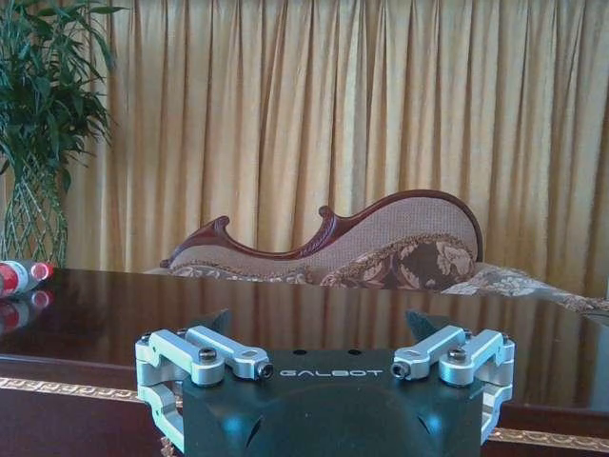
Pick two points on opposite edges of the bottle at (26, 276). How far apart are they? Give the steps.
Actual size ≈ 5.3 cm
Edge pixels: (26, 260), (26, 290)
Size in the image = 290 - 260 = 30 px
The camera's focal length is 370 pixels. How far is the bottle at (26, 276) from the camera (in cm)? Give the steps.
Depth = focal length * actual size / size in the image = 370 * 5.3 / 30 = 65.4 cm
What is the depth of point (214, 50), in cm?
252.0
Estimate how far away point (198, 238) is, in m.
2.051
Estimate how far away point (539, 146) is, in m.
2.359
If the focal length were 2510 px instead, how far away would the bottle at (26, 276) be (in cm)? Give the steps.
Depth = focal length * actual size / size in the image = 2510 * 5.3 / 30 = 443.4 cm
